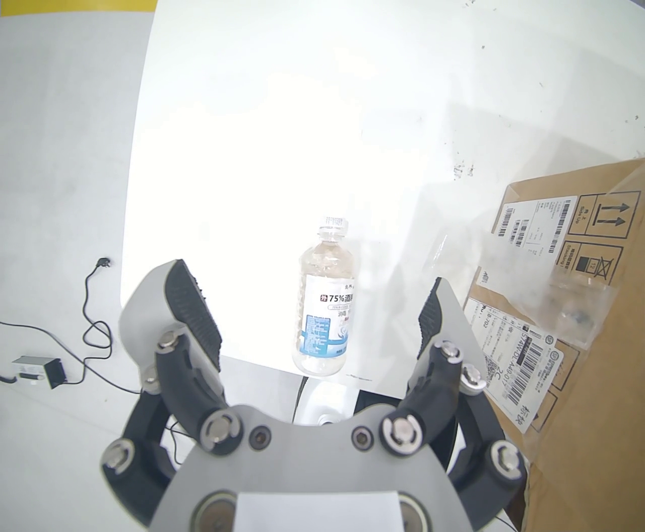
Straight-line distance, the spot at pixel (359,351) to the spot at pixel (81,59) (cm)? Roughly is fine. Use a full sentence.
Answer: The actual distance between the spot at pixel (359,351) and the spot at pixel (81,59) is close to 151 cm.
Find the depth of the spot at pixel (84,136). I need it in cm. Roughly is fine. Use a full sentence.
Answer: From the viewpoint of this photo, the spot at pixel (84,136) is 92 cm away.
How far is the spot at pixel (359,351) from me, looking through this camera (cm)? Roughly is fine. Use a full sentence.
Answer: The camera is separated from the spot at pixel (359,351) by 33 cm.
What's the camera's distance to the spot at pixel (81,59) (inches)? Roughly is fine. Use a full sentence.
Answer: The spot at pixel (81,59) has a depth from the camera of 34 in.
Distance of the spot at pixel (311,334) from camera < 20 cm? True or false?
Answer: False.
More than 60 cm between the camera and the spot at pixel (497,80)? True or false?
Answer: False.
